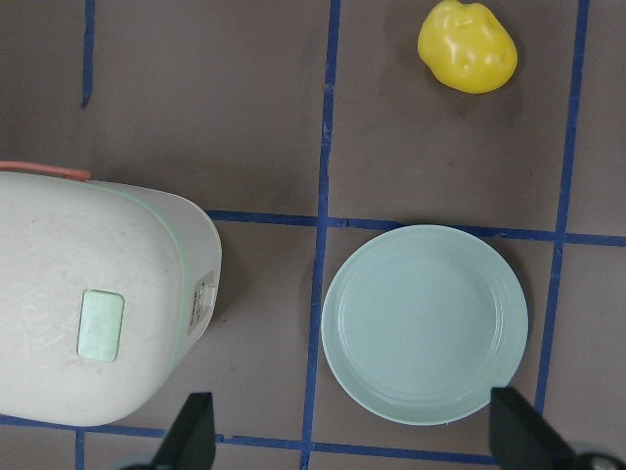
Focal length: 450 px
To face the white rice cooker head-on, the hand should translate 14.1 cm to the left and 2.8 cm up.
Counting only the direction the gripper points, the green plate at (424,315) is ahead of the jaw tips by 29.5 cm.
Centering the tool tip on the green plate calls for a sideways translation of 9.8 cm to the right.
